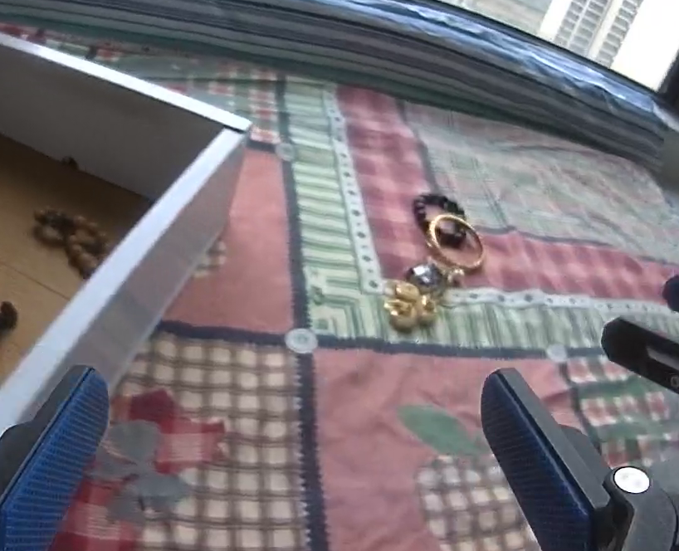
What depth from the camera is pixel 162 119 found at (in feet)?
1.20

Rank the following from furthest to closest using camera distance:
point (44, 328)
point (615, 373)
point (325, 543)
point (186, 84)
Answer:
point (186, 84) > point (615, 373) > point (44, 328) > point (325, 543)

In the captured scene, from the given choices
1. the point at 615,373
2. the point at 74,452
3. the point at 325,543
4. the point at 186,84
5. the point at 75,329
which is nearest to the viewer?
the point at 74,452

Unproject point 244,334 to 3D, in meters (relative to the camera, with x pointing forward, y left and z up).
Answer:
(0.363, 0.068, -0.043)

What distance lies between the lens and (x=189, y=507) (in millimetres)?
263

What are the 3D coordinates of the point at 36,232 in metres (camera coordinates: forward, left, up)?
(0.351, 0.237, 0.030)

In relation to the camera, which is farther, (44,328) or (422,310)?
(422,310)

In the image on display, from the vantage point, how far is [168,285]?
33.2 centimetres

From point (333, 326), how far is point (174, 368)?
127 millimetres

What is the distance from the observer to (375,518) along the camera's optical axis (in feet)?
0.97

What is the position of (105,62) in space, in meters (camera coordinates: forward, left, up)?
(0.547, 0.287, 0.261)

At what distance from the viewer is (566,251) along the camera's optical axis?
0.58 metres

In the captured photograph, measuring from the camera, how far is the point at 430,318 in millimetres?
429

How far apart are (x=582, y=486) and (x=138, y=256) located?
23.3cm

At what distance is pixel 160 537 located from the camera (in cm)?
24.4

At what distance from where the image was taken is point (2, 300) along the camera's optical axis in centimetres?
30.1

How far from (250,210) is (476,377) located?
0.24 m

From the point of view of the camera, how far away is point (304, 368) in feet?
1.17

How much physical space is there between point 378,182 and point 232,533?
39.5 cm

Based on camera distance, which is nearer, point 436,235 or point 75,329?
point 75,329

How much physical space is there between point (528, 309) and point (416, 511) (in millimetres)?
250

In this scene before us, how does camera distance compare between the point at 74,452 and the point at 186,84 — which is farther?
the point at 186,84

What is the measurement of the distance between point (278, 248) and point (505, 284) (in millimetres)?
230
